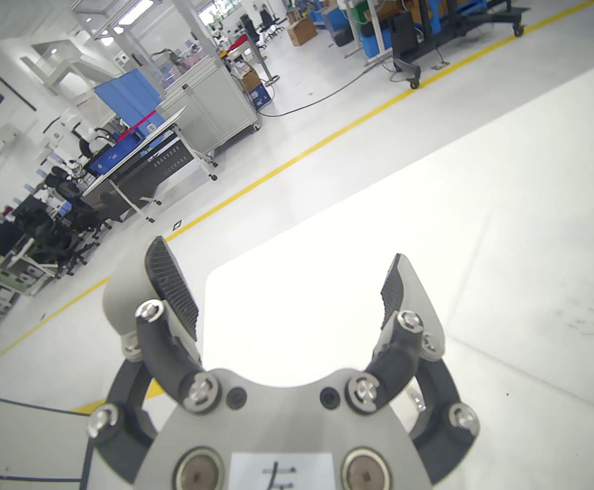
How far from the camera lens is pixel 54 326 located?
2513 millimetres

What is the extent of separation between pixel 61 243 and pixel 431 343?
15.216 feet

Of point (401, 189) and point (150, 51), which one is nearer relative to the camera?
point (401, 189)

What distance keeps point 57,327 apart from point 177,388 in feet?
12.379

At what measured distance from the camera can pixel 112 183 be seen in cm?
245.0

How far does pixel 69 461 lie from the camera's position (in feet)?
3.859

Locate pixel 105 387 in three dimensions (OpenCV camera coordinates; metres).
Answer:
(-1.317, 1.027, 1.496)

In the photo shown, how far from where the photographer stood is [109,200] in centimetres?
304.3

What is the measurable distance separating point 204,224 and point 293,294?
188.8 cm

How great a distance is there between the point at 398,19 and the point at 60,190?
4494 millimetres

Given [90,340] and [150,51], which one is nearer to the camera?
[90,340]

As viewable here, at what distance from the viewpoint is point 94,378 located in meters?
1.629

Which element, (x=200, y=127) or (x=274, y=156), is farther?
(x=200, y=127)

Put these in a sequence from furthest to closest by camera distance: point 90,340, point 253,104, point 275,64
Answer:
point 275,64 → point 253,104 → point 90,340

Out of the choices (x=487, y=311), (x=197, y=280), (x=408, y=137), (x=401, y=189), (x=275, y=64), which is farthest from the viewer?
(x=275, y=64)

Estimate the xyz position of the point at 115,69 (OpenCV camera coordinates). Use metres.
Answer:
(-4.594, -4.633, 5.426)

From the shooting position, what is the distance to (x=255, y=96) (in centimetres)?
318.4

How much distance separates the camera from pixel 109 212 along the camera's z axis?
3.188 metres

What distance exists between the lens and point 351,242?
38.1 cm

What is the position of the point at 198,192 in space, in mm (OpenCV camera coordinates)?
(-1049, -606, 2564)

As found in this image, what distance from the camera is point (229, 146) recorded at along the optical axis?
2.935 metres

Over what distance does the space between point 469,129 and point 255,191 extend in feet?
5.069

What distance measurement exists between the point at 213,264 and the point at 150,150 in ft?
5.280
